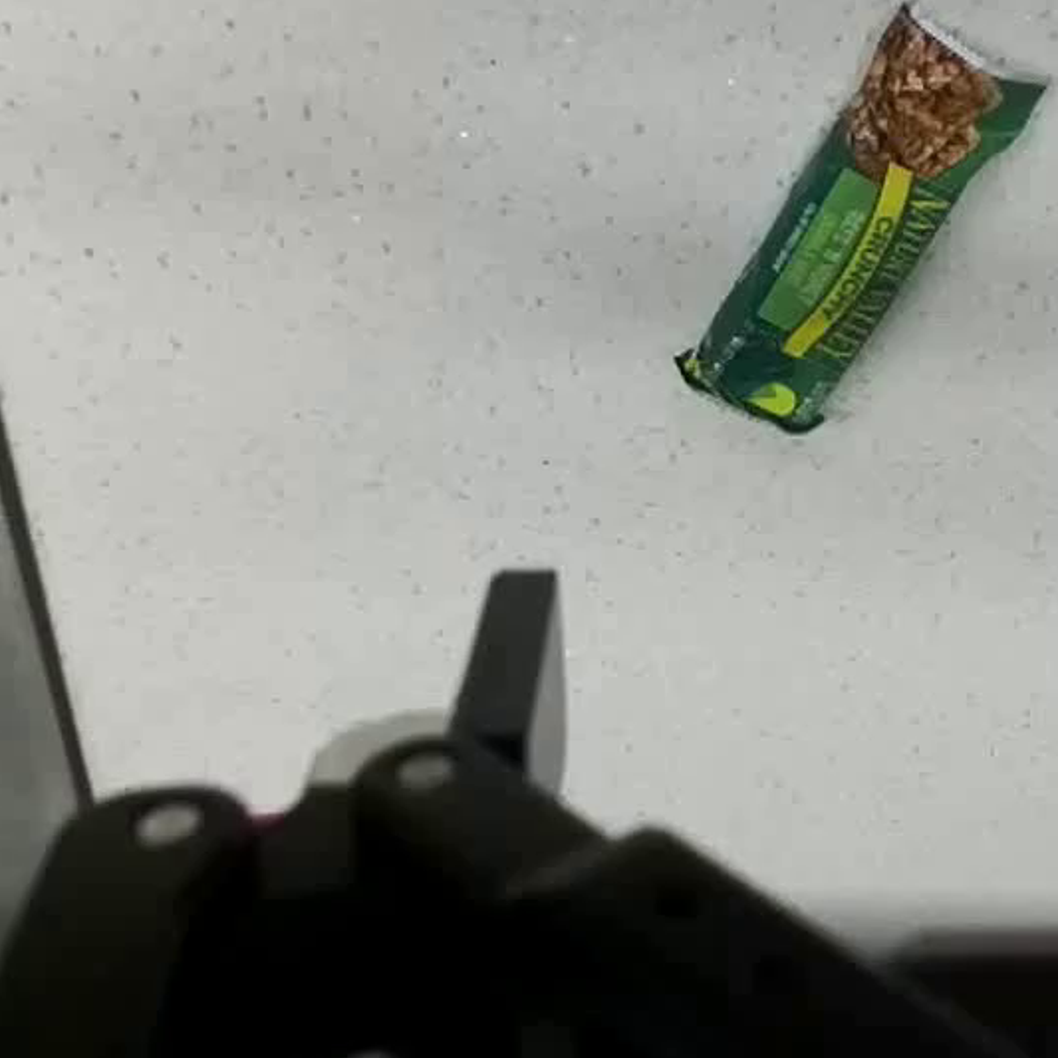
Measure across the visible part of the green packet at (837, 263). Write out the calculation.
Physical span ≈ 12.4 cm
Edge pixels: (746, 410), (970, 52)
Apparent span = √((970 − 746)² + (410 − 52)²) = 422 px
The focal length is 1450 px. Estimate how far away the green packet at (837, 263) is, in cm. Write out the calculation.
Distance from the camera = focal length × physical span / apparent span = 1450 × 12.4 / 422 = 42.6 cm
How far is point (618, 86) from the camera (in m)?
0.414
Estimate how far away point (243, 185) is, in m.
0.428
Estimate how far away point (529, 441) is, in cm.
48.2
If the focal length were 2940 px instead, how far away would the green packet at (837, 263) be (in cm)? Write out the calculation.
Distance from the camera = focal length × physical span / apparent span = 2940 × 12.4 / 422 = 86.4 cm
